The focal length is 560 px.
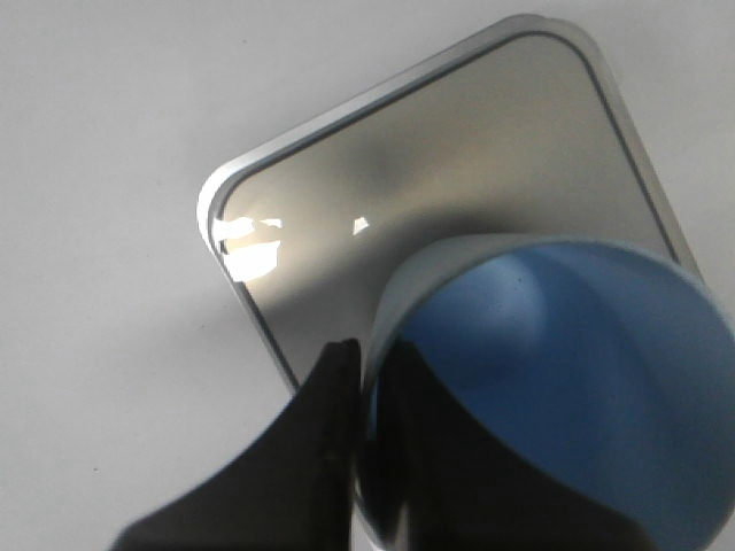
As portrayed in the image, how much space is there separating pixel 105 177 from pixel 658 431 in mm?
194

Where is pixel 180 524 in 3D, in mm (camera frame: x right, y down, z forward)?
(-20, 29, 60)

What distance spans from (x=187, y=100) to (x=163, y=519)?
6.89 inches

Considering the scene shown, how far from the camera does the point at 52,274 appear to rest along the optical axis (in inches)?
8.17

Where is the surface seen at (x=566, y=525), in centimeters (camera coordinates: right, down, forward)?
(2.1, 2.9, 6.0)

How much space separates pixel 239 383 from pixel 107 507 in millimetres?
68

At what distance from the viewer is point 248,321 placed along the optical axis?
0.217 m

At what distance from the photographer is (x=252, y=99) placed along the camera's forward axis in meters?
0.209

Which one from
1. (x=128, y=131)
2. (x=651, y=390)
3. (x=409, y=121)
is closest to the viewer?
(x=651, y=390)

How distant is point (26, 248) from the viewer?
0.206 metres

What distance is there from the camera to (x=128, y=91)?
206mm

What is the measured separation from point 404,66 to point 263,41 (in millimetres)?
53

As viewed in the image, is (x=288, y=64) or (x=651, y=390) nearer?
(x=651, y=390)

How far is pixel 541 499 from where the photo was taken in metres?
0.065

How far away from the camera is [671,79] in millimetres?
224

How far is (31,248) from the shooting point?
20.6 cm

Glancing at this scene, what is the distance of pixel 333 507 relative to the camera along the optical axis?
0.070m

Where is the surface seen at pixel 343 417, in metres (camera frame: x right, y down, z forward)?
(-0.004, 0.026, 0.089)

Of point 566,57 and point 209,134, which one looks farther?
point 209,134

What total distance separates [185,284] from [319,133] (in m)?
0.081

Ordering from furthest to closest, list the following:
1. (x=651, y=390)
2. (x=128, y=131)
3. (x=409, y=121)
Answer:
(x=128, y=131), (x=409, y=121), (x=651, y=390)

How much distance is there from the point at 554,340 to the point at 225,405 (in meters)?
0.124

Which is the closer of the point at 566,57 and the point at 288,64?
the point at 566,57
